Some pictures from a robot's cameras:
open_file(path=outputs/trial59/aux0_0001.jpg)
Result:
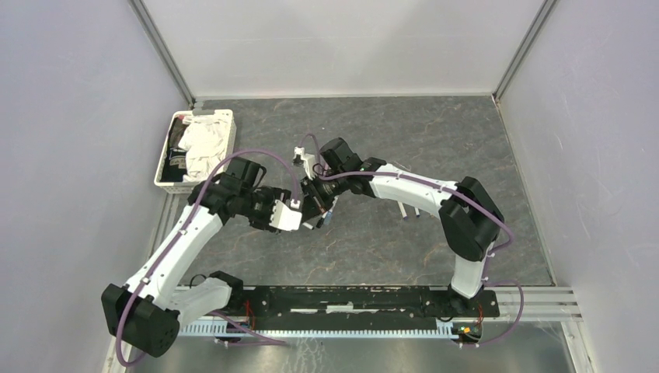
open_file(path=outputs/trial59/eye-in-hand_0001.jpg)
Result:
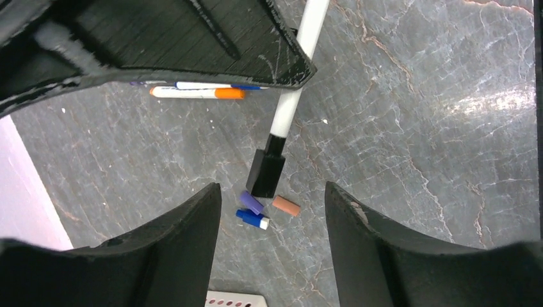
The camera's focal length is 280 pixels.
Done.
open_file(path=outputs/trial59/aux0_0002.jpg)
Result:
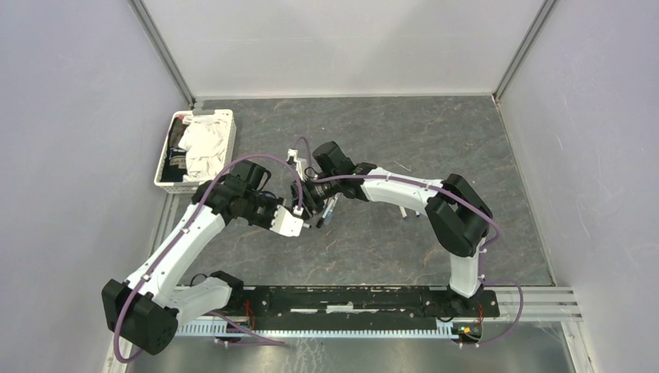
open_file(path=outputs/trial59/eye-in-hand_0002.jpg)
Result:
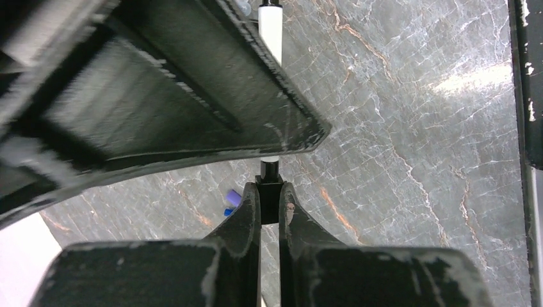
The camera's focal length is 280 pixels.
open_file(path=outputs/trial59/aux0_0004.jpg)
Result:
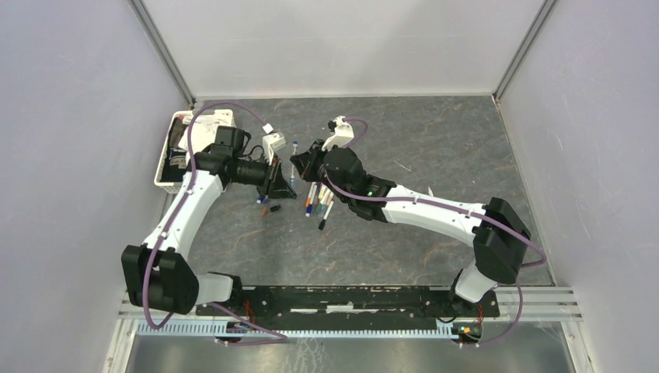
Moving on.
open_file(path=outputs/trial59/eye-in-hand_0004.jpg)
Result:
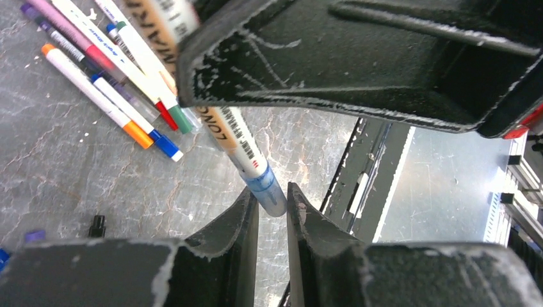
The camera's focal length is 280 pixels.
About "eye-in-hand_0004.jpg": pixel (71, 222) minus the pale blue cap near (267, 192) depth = 5 in
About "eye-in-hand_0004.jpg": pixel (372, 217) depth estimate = 18 in
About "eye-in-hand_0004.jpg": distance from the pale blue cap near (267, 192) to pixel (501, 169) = 32 in
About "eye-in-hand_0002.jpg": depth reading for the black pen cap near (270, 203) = 4 in
